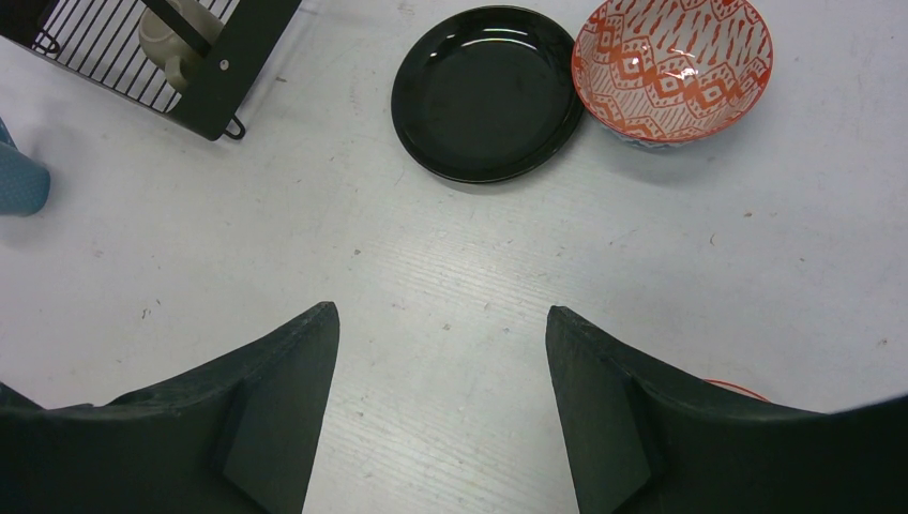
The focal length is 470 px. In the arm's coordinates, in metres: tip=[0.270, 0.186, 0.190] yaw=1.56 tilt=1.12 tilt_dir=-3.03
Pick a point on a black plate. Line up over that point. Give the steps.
Black plate: pixel (486, 107)
Spot straight below the gripper: (506, 342)
Gap right in the image ≈ -0.011 m
Gap up in the image ≈ 0.181 m
Image right, in the arm's axes = (cos(yaw), sin(yaw)) = (cos(1.56), sin(1.56)) = (0.011, 1.000)
Image up, in the arm's axes = (-sin(yaw), cos(yaw)) = (-1.000, 0.011)
Move = gap right × image right + gap up × image up = -0.011 × (0.011, 1.000) + 0.181 × (-1.000, 0.011) = (-0.181, -0.009) m
Goal = tip + move = (0.270, 0.186) + (-0.181, -0.009) = (0.089, 0.177) m
Length of the move = √((-0.181)² + (-0.009)²) = 0.181 m
Lined up before the move (within 0.02 m)? 0.181 ≥ 0.02, so no
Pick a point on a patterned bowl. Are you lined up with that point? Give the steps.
Patterned bowl: pixel (672, 56)
Spot straight below the gripper: (506, 342)
Gap right in the image ≈ 0.126 m
Gap up in the image ≈ 0.200 m
Image right, in the arm's axes = (cos(yaw), sin(yaw)) = (cos(1.56), sin(1.56)) = (0.011, 1.000)
Image up, in the arm's axes = (-sin(yaw), cos(yaw)) = (-1.000, 0.011)
Move = gap right × image right + gap up × image up = 0.126 × (0.011, 1.000) + 0.200 × (-1.000, 0.011) = (-0.199, 0.128) m
Goal = tip + move = (0.270, 0.186) + (-0.199, 0.128) = (0.071, 0.314) m
Length of the move = √((-0.199)² + 0.128²) = 0.237 m
Lined up (within 0.02 m)? 0.237 ≥ 0.02, so no
